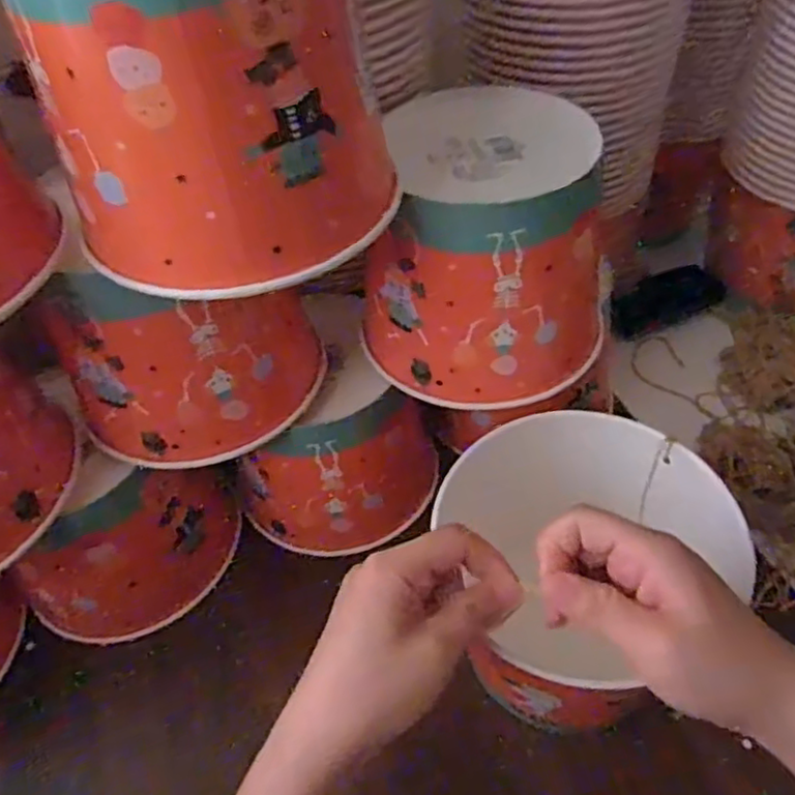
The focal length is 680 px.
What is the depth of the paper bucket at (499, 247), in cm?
41.7
